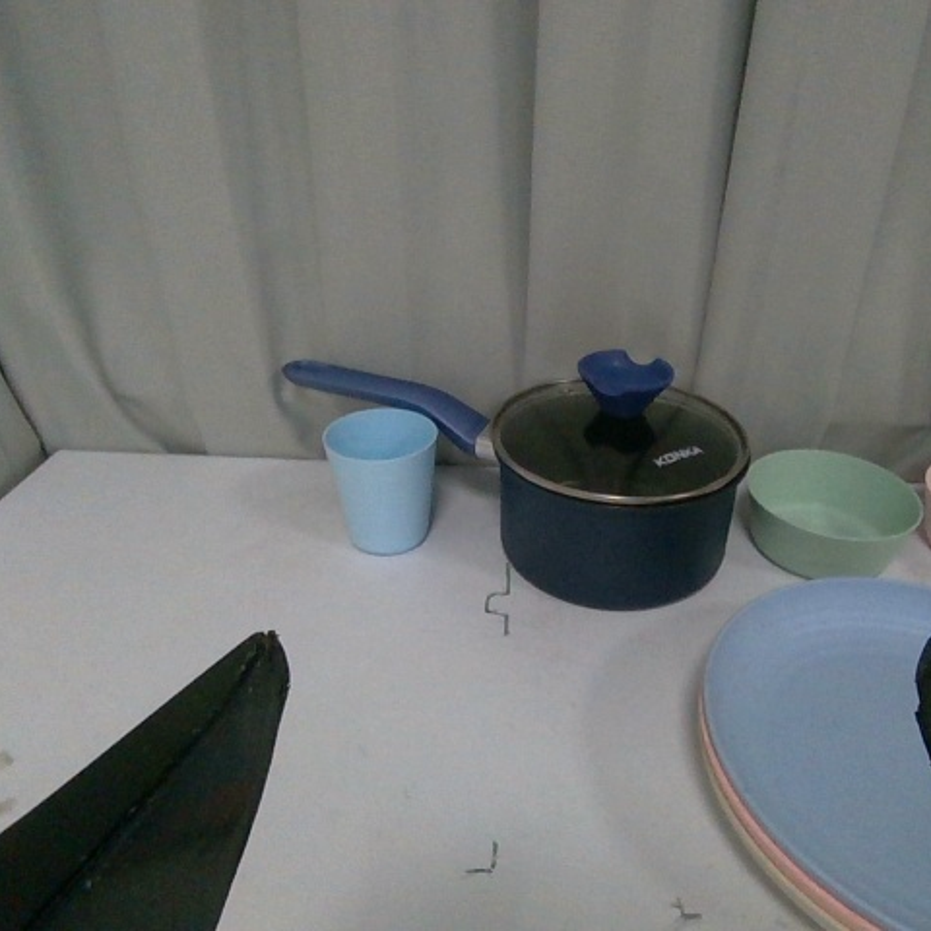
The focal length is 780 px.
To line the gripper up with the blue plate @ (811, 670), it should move 16.1 centimetres right and 24.8 centimetres down.
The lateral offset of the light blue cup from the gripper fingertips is 10.1 centimetres left.
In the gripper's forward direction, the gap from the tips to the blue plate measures 25.0 centimetres.
